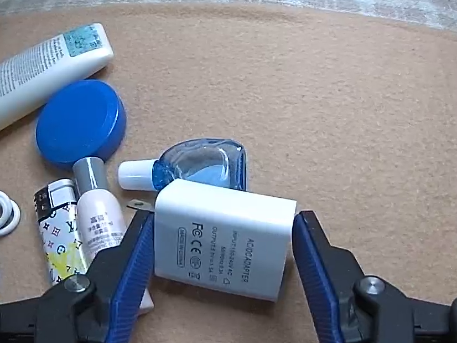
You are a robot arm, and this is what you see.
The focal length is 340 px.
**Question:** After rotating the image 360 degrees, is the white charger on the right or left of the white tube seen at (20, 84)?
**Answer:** Right.

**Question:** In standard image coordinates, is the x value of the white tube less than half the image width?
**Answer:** Yes.

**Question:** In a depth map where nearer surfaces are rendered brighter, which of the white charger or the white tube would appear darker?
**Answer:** The white tube.

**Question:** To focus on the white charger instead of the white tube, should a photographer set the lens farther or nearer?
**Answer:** Nearer.

